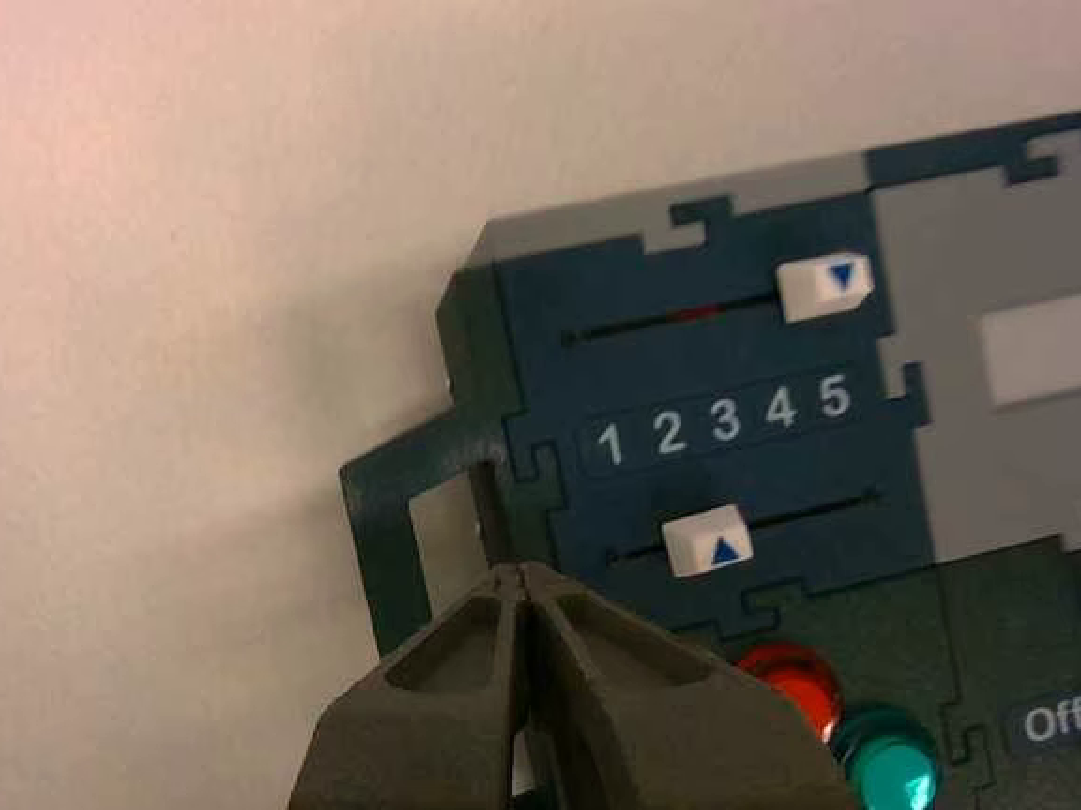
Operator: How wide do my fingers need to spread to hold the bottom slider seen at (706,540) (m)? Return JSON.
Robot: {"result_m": 0.014}
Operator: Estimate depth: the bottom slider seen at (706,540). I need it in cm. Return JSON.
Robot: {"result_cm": 19.5}
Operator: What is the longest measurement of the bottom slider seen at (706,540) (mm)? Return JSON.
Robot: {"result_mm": 20}
